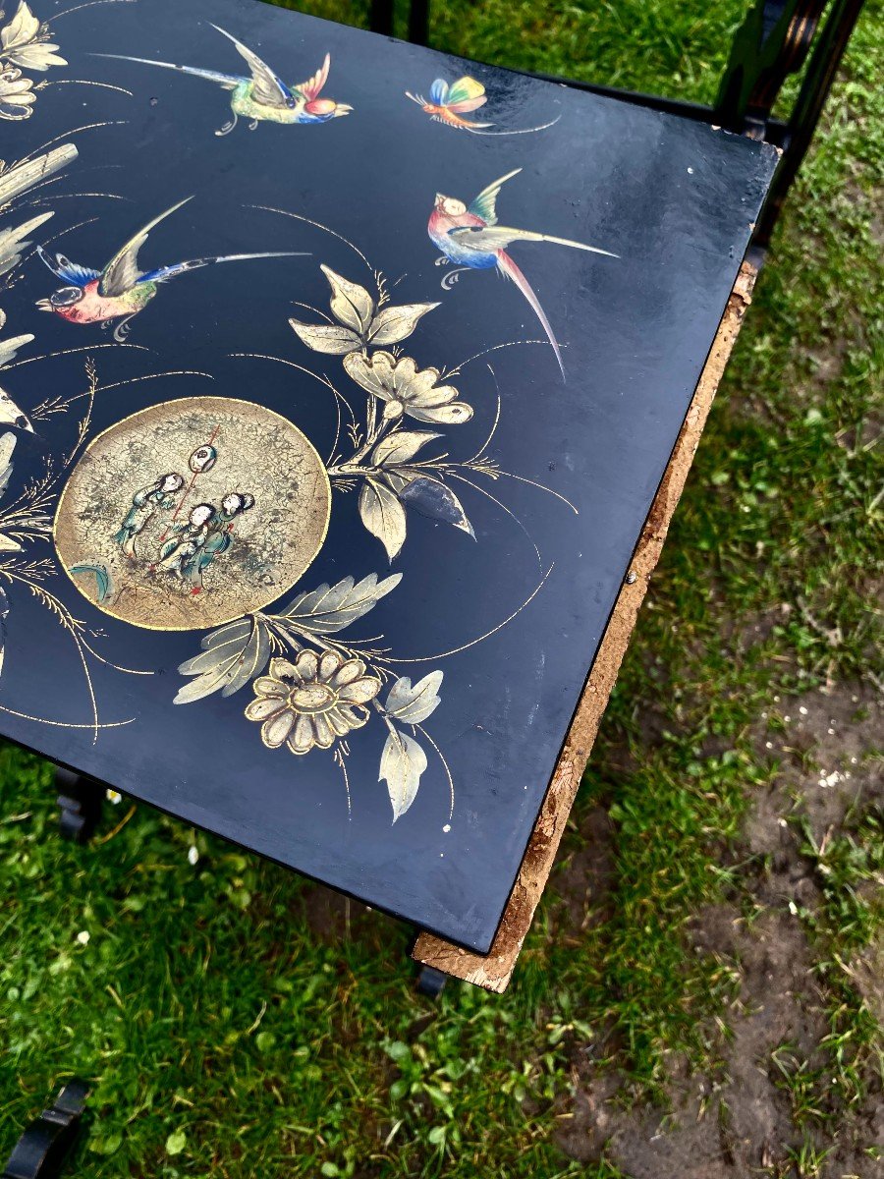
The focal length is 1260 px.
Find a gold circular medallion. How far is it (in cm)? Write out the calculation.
Pixel: (193, 513)
Endpoints: (59, 553), (325, 473)
Apparent span = √((325 − 59)² + (553 − 473)²) = 278 px
True span ≈ 10.8 cm
Distance = focal length × true span ÷ apparent span = 1260 × 10.8 ÷ 278 = 48.9 cm
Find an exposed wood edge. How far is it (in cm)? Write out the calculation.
Pixel: (594, 686)
Endpoints: (476, 981), (753, 267)
Apparent span = √((753 − 476)² + (981 − 267)²) = 766 px
True span ≈ 31.5 cm
Distance = focal length × true span ÷ apparent span = 1260 × 31.5 ÷ 766 = 51.8 cm
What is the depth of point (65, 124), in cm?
57.0
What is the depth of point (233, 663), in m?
0.466
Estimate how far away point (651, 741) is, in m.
0.723
